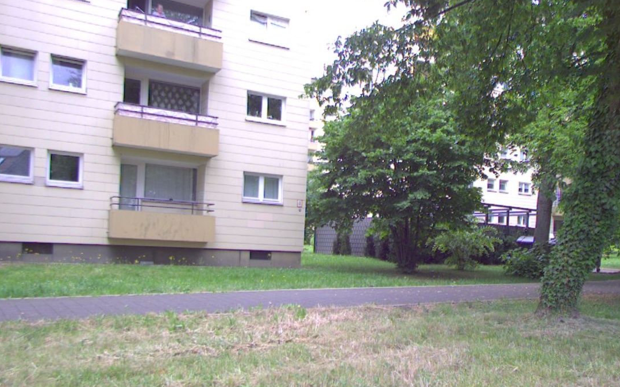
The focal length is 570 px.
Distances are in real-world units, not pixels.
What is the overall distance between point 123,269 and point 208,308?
270 inches

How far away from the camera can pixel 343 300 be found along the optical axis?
405 inches

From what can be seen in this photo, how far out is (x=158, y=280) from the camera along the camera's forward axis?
12570 mm

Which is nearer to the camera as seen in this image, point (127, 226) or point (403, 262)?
point (127, 226)

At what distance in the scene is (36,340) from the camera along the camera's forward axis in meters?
5.54

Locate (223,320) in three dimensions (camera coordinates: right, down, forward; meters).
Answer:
(-1.13, 1.59, 7.38)

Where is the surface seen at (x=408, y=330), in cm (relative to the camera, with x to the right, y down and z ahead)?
(120, 160, 674)

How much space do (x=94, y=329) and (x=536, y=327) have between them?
5679 millimetres

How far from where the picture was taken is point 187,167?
64.0 ft

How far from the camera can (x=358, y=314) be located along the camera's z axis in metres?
8.55

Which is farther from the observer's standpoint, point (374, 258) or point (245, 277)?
point (374, 258)

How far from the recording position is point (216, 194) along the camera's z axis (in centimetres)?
1883

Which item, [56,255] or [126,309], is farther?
[56,255]

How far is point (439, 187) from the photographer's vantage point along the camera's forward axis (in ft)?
61.7

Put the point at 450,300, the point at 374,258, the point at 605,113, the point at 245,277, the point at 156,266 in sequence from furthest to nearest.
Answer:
the point at 374,258 → the point at 156,266 → the point at 245,277 → the point at 450,300 → the point at 605,113

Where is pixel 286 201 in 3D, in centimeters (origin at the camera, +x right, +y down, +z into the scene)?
(-80, 29, 1989)

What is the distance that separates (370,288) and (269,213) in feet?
25.3

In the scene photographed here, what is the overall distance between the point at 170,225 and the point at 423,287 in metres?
8.20

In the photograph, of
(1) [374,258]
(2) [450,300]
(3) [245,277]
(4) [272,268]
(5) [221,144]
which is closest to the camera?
(2) [450,300]

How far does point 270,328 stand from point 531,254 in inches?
571

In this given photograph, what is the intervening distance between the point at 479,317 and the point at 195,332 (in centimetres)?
441

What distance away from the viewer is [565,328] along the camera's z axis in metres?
7.63

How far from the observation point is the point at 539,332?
7269mm
